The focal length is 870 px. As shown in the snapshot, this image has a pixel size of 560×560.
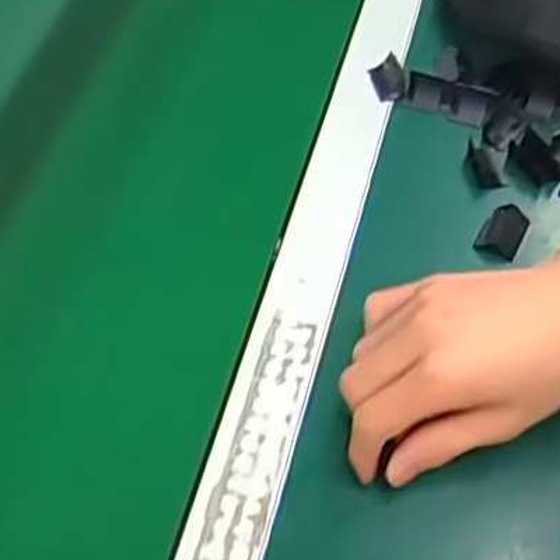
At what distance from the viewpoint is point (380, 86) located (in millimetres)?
578

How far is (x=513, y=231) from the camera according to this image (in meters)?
0.503

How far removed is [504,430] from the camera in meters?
0.405

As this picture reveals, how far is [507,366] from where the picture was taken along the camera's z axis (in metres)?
0.392

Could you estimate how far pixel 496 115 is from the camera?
547mm

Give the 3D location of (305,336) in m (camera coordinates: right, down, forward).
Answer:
(0.015, 0.031, 0.488)

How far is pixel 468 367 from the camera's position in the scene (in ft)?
1.277

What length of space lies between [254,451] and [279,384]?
0.128 feet

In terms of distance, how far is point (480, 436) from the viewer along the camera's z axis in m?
0.408

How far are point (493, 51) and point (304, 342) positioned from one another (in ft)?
0.776

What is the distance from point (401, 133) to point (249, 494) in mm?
256

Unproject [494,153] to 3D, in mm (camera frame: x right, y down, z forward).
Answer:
(137, -80, 542)

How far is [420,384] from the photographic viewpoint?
15.39 inches

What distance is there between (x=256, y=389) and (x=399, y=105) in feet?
0.725

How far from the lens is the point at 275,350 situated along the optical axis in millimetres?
486

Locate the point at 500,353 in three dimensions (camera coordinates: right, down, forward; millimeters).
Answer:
(100, 33, 391)

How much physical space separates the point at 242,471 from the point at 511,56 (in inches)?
12.43

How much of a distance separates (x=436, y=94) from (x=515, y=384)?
241 millimetres
